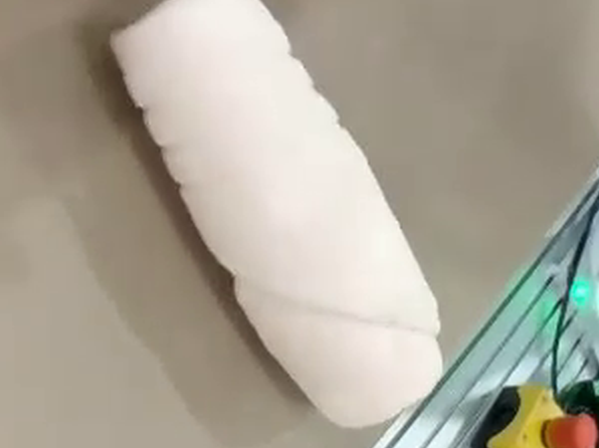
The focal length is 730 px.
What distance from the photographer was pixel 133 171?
0.331 meters

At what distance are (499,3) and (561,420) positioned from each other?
37.6 centimetres

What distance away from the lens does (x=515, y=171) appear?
1.686ft

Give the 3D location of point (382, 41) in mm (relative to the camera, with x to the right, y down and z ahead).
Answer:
(50, -115, 446)

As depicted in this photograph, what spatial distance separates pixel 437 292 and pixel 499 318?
29.6 centimetres

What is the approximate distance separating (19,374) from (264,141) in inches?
5.51

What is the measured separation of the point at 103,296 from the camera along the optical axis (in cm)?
31.3

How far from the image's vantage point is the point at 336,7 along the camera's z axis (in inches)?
16.77

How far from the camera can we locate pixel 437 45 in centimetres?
47.8

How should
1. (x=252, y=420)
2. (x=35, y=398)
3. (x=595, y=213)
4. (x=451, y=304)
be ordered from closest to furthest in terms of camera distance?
(x=35, y=398)
(x=252, y=420)
(x=451, y=304)
(x=595, y=213)

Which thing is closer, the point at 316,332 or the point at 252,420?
the point at 316,332

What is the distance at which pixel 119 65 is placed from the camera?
33.4 cm

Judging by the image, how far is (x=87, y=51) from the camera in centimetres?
32.5

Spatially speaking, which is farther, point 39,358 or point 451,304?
point 451,304

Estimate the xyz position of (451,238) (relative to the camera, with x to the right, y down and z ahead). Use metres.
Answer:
(0.096, 0.008, 0.458)

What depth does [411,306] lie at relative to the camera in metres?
0.330

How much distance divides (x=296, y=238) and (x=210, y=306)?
0.064 meters

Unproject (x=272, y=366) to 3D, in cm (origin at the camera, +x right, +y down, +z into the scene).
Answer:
(-1.4, 7.1, 36.1)

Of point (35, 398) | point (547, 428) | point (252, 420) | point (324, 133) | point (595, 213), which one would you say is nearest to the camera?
point (35, 398)

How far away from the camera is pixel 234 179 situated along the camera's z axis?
30.5 cm

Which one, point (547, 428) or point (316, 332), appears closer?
point (316, 332)

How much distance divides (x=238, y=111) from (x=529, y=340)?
0.539 m

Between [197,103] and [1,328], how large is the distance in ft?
0.401
